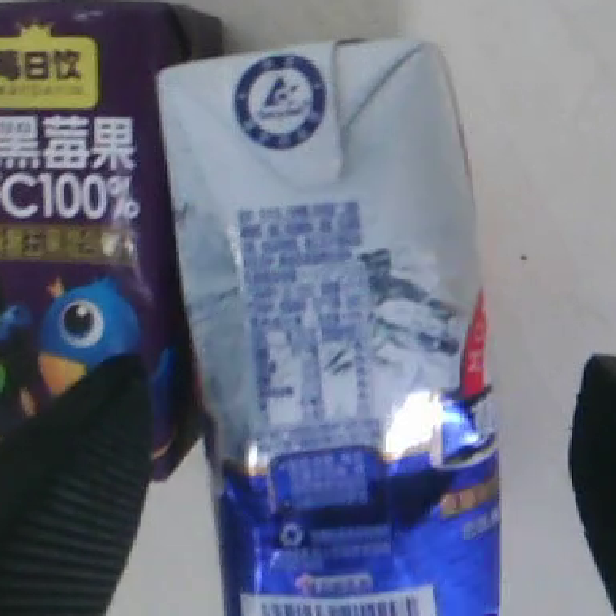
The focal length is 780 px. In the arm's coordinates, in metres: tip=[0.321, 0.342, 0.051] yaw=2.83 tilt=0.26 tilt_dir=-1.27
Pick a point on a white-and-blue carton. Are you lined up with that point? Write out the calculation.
White-and-blue carton: at (331, 332)
Going straight down, the gripper lands at: (365, 401)
Gap right in the picture ≈ -0.007 m
Gap up in the picture ≈ 0.011 m
Picture right, in the arm's axes = (cos(yaw), sin(yaw)) = (cos(2.83), sin(2.83)) = (-0.952, 0.307)
Picture up, in the arm's axes = (-sin(yaw), cos(yaw)) = (-0.307, -0.952)
Move = gap right × picture right + gap up × picture up = -0.007 × (-0.952, 0.307) + 0.011 × (-0.307, -0.952) = (0.003, -0.013) m
Goal = tip + move = (0.321, 0.342) + (0.003, -0.013) = (0.324, 0.329) m
Length of the move = √(0.003² + (-0.013)²) = 0.013 m
Lined up (within 0.02 m)? 0.013 < 0.02, so yes
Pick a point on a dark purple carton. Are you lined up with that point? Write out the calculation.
Dark purple carton: at (29, 219)
Going straight down, the gripper lands at: (365, 401)
Gap right in the picture ≈ -0.064 m
Gap up in the picture ≈ 0.023 m
Picture right, in the arm's axes = (cos(yaw), sin(yaw)) = (cos(2.83), sin(2.83)) = (-0.952, 0.307)
Picture up, in the arm's axes = (-sin(yaw), cos(yaw)) = (-0.307, -0.952)
Move = gap right × picture right + gap up × picture up = -0.064 × (-0.952, 0.307) + 0.023 × (-0.307, -0.952) = (0.054, -0.042) m
Goal = tip + move = (0.321, 0.342) + (0.054, -0.042) = (0.375, 0.300) m
Length of the move = √(0.054² + (-0.042)²) = 0.068 m
Lined up (within 0.02 m)? 0.068 ≥ 0.02, so no
